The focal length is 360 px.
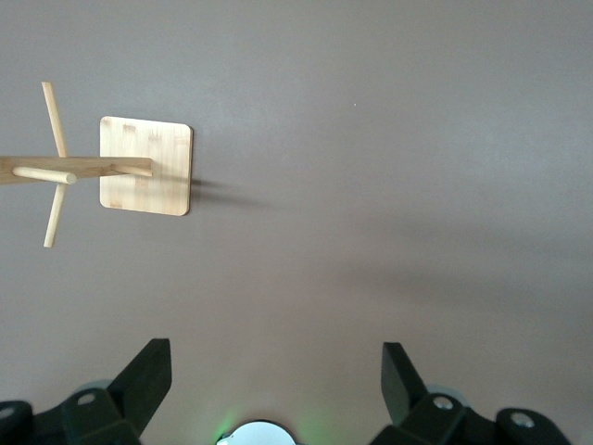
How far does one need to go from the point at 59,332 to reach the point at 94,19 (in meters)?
0.583

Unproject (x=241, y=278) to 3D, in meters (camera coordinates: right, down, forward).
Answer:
(-0.109, 0.097, 0.672)

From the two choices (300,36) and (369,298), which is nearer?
(300,36)

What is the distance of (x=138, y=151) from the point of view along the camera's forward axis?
626 mm

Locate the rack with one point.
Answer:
(145,166)

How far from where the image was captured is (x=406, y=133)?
2.009ft

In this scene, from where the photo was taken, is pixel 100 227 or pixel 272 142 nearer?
pixel 272 142

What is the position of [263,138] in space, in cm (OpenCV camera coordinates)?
(-6.2, -15.2, 62.3)

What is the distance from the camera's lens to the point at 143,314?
0.694 metres

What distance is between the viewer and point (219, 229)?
65.6cm

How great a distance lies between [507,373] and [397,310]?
25.4 cm

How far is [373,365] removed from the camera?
0.695 meters

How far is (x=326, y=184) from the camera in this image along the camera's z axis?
2.079 ft

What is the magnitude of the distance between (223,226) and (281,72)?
11.22 inches

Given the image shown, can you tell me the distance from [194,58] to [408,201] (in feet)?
1.448

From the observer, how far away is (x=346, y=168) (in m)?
0.627

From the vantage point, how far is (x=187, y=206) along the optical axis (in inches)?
25.30

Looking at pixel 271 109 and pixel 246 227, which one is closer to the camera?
pixel 271 109
